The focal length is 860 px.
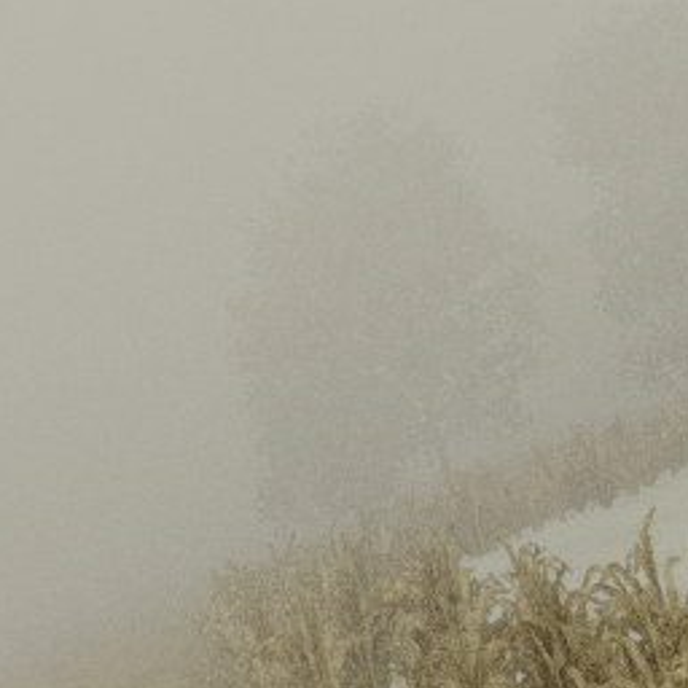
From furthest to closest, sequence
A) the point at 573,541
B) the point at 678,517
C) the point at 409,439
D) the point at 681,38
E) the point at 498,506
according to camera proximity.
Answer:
the point at 409,439 → the point at 681,38 → the point at 498,506 → the point at 573,541 → the point at 678,517

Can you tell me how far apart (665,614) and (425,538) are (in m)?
16.9

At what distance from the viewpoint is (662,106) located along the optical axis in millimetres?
33233

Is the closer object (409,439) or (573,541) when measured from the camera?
(573,541)

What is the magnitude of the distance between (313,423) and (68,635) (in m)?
13.5

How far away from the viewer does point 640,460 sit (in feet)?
70.5

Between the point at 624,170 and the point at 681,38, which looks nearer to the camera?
the point at 681,38

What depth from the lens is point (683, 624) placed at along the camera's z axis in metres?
5.35

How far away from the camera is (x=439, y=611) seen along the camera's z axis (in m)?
8.42

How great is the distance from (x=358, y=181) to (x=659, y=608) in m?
34.7

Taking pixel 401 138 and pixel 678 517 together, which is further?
pixel 401 138

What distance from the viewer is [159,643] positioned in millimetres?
23794

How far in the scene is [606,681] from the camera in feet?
19.4

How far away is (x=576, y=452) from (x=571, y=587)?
322 inches

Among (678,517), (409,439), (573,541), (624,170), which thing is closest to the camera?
(678,517)

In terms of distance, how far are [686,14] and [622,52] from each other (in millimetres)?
3285
